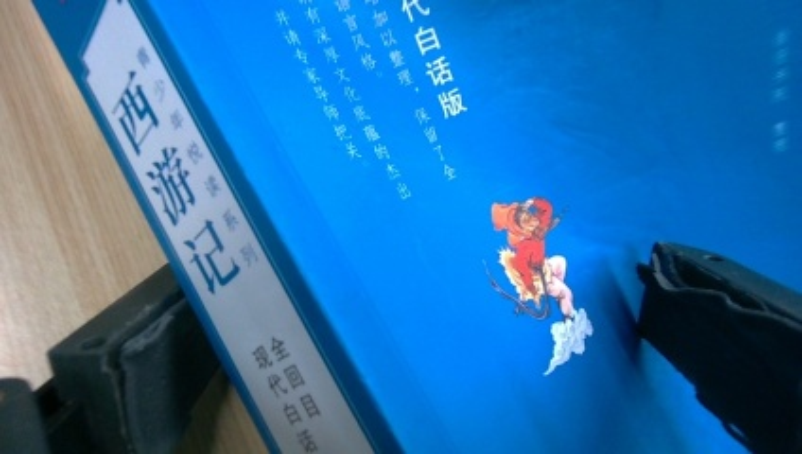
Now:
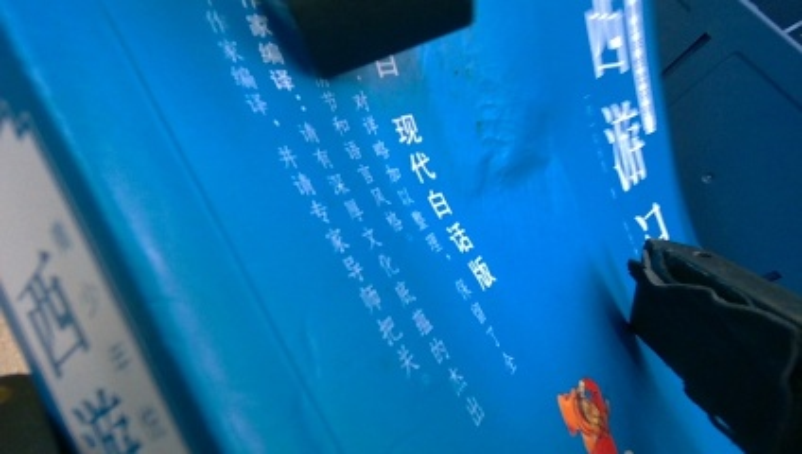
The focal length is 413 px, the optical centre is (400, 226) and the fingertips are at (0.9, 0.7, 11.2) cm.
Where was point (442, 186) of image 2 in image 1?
[457, 85]
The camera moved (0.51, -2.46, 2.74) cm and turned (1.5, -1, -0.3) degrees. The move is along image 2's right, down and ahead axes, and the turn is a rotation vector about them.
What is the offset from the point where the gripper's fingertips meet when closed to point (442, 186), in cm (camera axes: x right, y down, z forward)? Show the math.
Same point in image 1: (457, 85)
Lens distortion: small
With the camera's turn undone = (457, 85) rotated by (-1.5, 1, 0.3) degrees = (465, 97)
Shift in y = 97 - 186 = -89 px
Pixels from centre = 97 - 226 = -129 px
Depth = (focal length · move down - pixels from centre · move ahead) / shift = (413 · (-2.46) - (-129) · 2.74) / (-89) = (-1015.98 - (-353.46)) / (-89) = -662.52 / (-89) = 7.4 cm
Right of the camera = (x - centre x) · depth / focal length = (442 - 400) · 7.4 / 413 = 0.8 cm
Down from the camera = (y - centre y) · depth / focal length = (186 - 226) · 7.4 / 413 = -0.7 cm
Offset = (right, down, depth) - fingertips = (0.8, -0.7, 7.4) - (0.9, 0.7, 11.2) = (-0.1, -1.4, -3.8) cm
Between the fingers? no
